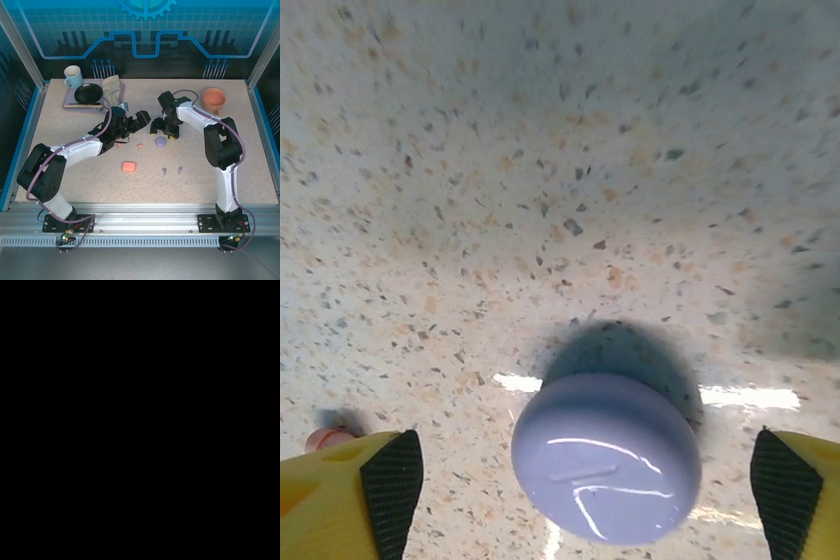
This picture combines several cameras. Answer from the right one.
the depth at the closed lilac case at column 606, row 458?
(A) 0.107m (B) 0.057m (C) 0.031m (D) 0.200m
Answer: (A)
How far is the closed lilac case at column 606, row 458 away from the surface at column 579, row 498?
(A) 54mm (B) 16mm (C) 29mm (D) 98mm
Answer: (B)
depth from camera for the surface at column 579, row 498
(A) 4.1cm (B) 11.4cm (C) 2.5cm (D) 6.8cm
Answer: (B)
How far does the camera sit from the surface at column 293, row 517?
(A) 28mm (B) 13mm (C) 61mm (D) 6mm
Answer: (C)
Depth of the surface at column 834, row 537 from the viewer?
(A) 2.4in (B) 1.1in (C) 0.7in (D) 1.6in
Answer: (A)
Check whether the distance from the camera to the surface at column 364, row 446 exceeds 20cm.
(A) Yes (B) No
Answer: (B)
